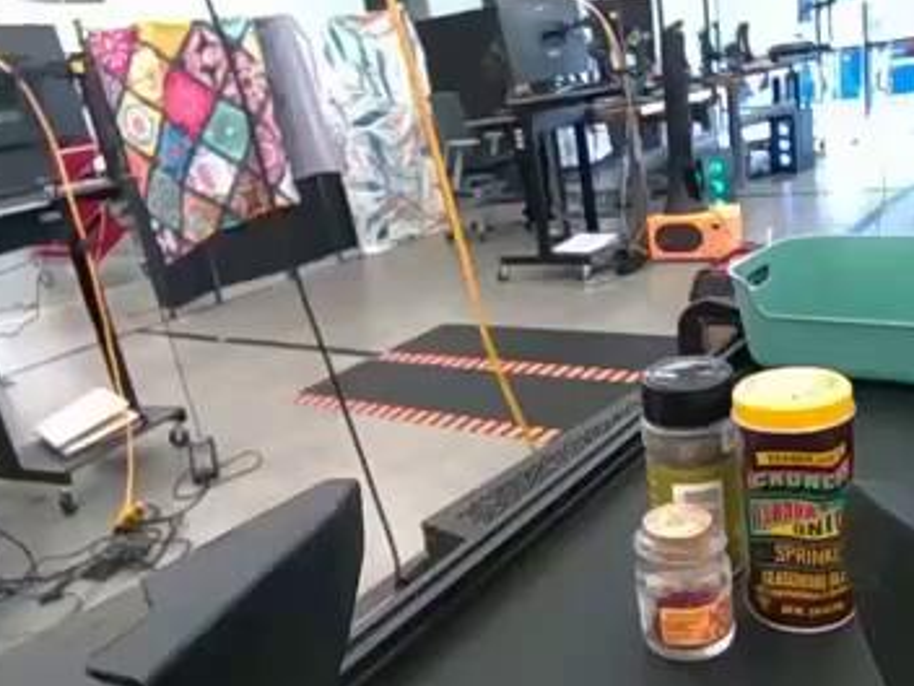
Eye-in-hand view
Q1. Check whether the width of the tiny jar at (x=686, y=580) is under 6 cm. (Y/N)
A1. Y.

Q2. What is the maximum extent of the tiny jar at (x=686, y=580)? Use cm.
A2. Roughly 6.6 cm.

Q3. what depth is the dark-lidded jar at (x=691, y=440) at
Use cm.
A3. Roughly 39.0 cm.

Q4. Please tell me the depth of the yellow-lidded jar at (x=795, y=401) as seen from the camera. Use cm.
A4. Roughly 34.3 cm.

